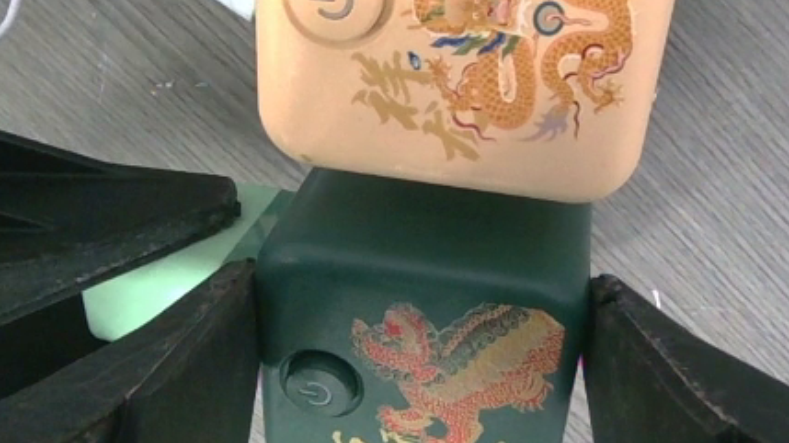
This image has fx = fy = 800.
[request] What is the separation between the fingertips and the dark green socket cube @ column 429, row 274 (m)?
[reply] 0.02
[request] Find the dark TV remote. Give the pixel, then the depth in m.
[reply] dark TV remote not found
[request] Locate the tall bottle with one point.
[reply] no tall bottle in view
